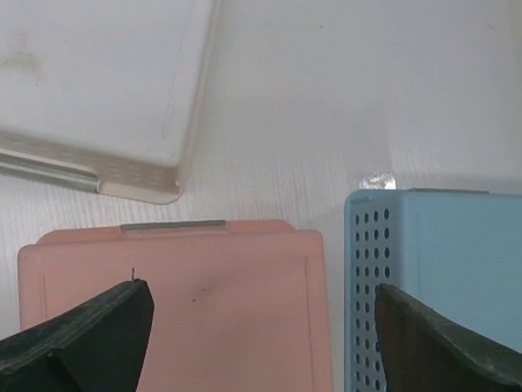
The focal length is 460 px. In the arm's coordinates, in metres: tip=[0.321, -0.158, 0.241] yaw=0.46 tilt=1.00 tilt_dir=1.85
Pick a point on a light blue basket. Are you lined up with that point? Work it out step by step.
Light blue basket: at (507, 265)
Spot straight below the gripper: (205, 284)
Gap right in the image ≈ 0.232 m
Gap up in the image ≈ 0.017 m
Image right, in the arm's axes = (cos(yaw), sin(yaw)) = (cos(0.46), sin(0.46)) = (0.896, 0.444)
Image up, in the arm's axes = (-sin(yaw), cos(yaw)) = (-0.444, 0.896)
Move = gap right × image right + gap up × image up = 0.232 × (0.896, 0.444) + 0.017 × (-0.444, 0.896) = (0.200, 0.118) m
Target = tip + move = (0.321, -0.158) + (0.200, 0.118) = (0.521, -0.040) m
Distance to move = √(0.200² + 0.118²) = 0.232 m
Lined up (within 0.02 m)? 0.232 ≥ 0.02, so no
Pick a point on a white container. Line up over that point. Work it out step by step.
White container: at (52, 69)
Spot straight below the gripper: (205, 284)
Gap right in the image ≈ -0.096 m
Gap up in the image ≈ 0.127 m
Image right, in the arm's axes = (cos(yaw), sin(yaw)) = (cos(0.46), sin(0.46)) = (0.896, 0.444)
Image up, in the arm's axes = (-sin(yaw), cos(yaw)) = (-0.444, 0.896)
Move = gap right × image right + gap up × image up = -0.096 × (0.896, 0.444) + 0.127 × (-0.444, 0.896) = (-0.142, 0.071) m
Target = tip + move = (0.321, -0.158) + (-0.142, 0.071) = (0.179, -0.087) m
Distance to move = √((-0.142)² + 0.071²) = 0.159 m
Lined up before moving (within 0.02 m)? 0.159 ≥ 0.02, so no
